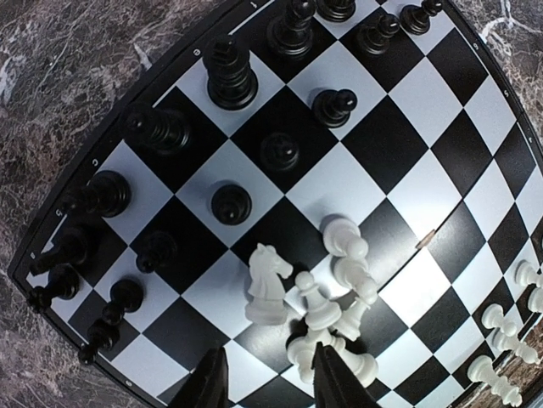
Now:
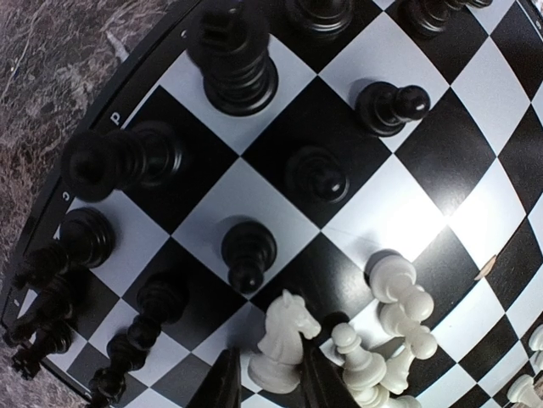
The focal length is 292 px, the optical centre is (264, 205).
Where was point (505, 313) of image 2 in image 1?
[451, 285]
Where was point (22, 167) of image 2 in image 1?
[52, 143]
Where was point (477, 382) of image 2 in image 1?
[433, 354]
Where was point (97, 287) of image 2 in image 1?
[108, 240]
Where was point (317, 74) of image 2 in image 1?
[286, 84]
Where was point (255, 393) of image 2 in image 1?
[231, 339]
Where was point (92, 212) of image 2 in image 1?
[116, 173]
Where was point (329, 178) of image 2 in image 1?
[285, 146]
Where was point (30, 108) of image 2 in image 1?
[64, 96]
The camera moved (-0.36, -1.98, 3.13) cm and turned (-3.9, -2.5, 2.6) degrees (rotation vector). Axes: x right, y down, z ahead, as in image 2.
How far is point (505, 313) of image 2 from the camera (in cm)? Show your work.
Match in image 1: (451, 285)
Lens distortion: too large to triangulate
Depth by eye ~ 9.4 cm
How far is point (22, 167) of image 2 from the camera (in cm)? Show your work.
Match in image 1: (52, 143)
Lens distortion: too large to triangulate
Depth by eye ~ 9.5 cm
